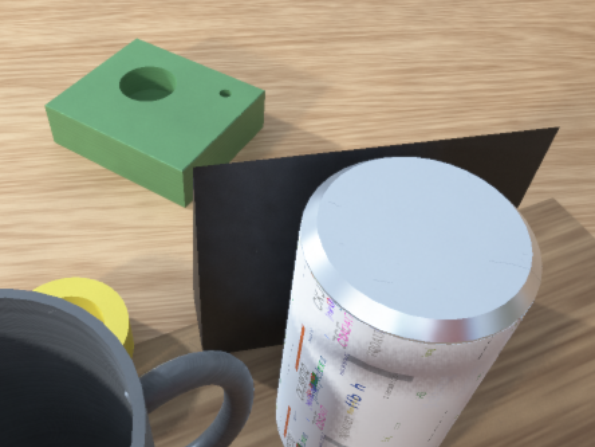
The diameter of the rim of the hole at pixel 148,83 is 0.03 meters.
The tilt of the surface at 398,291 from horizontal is 0°.
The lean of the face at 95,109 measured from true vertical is 90°.
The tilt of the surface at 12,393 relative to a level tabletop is 90°.
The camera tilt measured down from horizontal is 48°.
